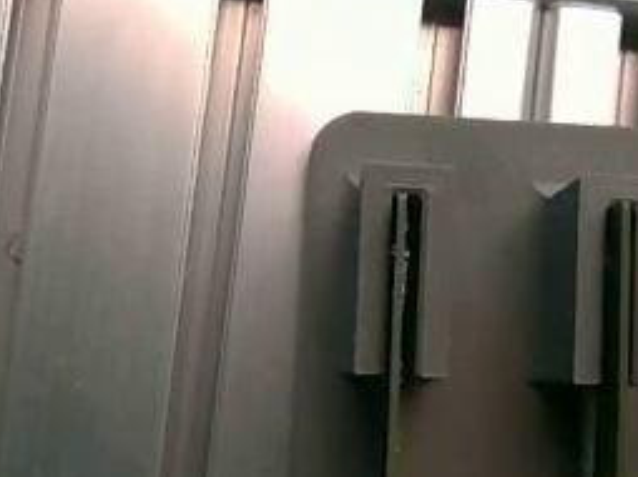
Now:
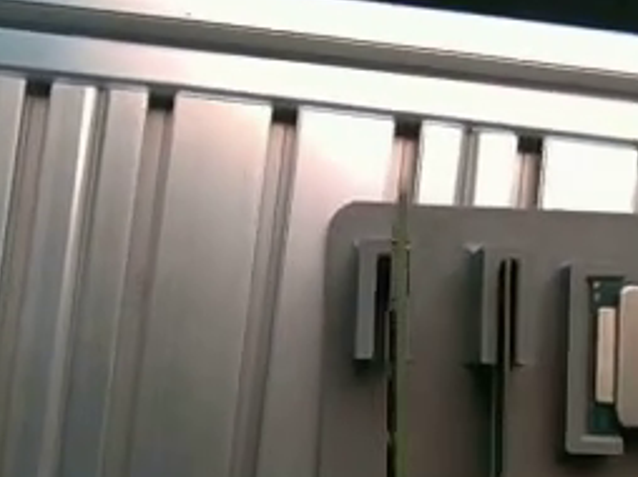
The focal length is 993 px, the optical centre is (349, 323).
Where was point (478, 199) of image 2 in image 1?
[557, 113]
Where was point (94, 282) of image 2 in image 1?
out of view
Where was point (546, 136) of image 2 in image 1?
out of view
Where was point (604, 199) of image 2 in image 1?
out of view
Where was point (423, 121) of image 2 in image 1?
out of view
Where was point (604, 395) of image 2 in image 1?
out of view
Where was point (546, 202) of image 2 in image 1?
out of view
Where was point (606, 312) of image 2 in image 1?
out of view
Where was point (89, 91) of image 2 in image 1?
out of view
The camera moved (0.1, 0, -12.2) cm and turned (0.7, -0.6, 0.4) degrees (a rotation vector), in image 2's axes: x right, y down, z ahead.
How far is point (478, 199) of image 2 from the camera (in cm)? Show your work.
Match in image 1: (557, 113)
Lens distortion: small
With the camera's turn undone = (557, 113) rotated by (-0.7, 0.6, -0.4) degrees = (566, 124)
Shift in x = 566 - 478 = 88 px
Pixels from centre = 566 - 349 = 217 px
Depth = (focal length * move right - pixels from centre * move ahead) / shift = (993 * 0.1 - 217 * (-12.2)) / 88 = (99.3 - (-2647.4)) / 88 = 2746.7 / 88 = 31.2 cm
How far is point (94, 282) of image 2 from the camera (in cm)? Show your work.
Match in image 1: out of view, so can't triangulate
Depth: about 31.4 cm
